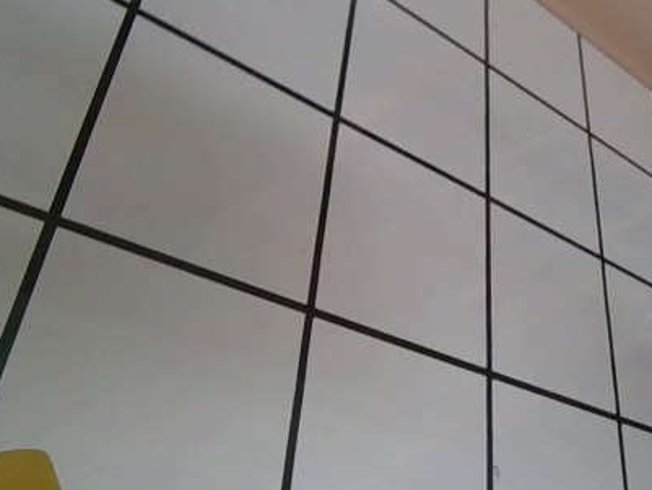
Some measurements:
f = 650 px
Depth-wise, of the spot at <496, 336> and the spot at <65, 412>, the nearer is the spot at <65, 412>.
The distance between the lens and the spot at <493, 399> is 29.6 cm.
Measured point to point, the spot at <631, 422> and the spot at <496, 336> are 10.8 cm apart.
